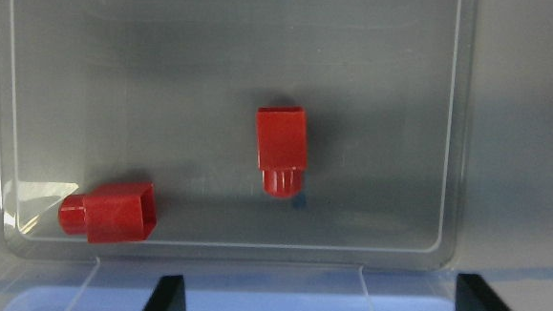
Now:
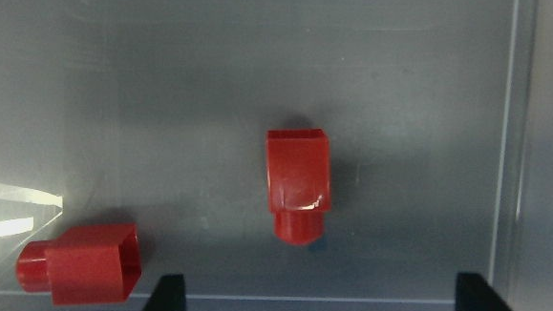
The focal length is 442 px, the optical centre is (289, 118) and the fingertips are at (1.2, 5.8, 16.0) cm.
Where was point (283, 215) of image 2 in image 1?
[270, 173]
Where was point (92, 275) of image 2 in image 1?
[119, 220]
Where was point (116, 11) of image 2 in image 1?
[131, 11]
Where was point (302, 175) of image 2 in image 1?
[285, 141]
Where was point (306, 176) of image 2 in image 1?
[288, 142]
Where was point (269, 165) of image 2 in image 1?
[259, 133]
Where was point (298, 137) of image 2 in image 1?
[282, 111]
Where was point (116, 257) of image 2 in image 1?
[139, 205]
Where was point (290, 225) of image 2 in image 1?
[276, 181]
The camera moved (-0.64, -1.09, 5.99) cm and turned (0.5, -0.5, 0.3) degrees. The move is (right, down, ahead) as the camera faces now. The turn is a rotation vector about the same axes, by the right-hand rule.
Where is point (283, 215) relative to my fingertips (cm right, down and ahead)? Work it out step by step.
Match in image 1: (270, 173)
Lens distortion: small
Without the rotation = (270, 173) rotated by (-0.5, 0.5, -0.3) degrees = (274, 177)
Disparity in y = 177 - 215 = -38 px
Pixels from centre = 177 - 118 = 59 px
Depth = (focal length * move down - pixels from centre * move ahead) / disparity = (442 * (-1.09) - 59 * 5.99) / (-38) = (-481.78 - 353.41) / (-38) = -835.19 / (-38) = 22.0 cm
Right of the camera = (x - centre x) * depth / focal length = (283 - 289) * 22.0 / 442 = -0.3 cm
Down from the camera = (y - centre y) * depth / focal length = (215 - 118) * 22.0 / 442 = 4.8 cm
Offset = (right, down, depth) - fingertips = (-0.3, 4.8, 22.0) - (1.2, 5.8, 16.0) = (-1.5, -1.0, 6.0) cm
Would the fingertips close on that exact spot? no
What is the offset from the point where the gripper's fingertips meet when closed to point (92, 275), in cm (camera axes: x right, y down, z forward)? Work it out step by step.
Match in image 1: (119, 220)
Lens distortion: small
Without the rotation = (119, 220) rotated by (-0.5, 0.5, -0.3) degrees = (124, 225)
Disparity in y = 225 - 275 = -50 px
Pixels from centre = 225 - 118 = 107 px
Depth = (focal length * move down - pixels from centre * move ahead) / disparity = (442 * (-1.09) - 107 * 5.99) / (-50) = (-481.78 - 640.93) / (-50) = -1122.71 / (-50) = 22.5 cm
Right of the camera = (x - centre x) * depth / focal length = (92 - 289) * 22.5 / 442 = -10.0 cm
Down from the camera = (y - centre y) * depth / focal length = (275 - 118) * 22.5 / 442 = 8.0 cm
Offset = (right, down, depth) - fingertips = (-10.0, 8.0, 22.5) - (1.2, 5.8, 16.0) = (-11.2, 2.2, 6.5) cm
Would the fingertips close on that exact spot? no
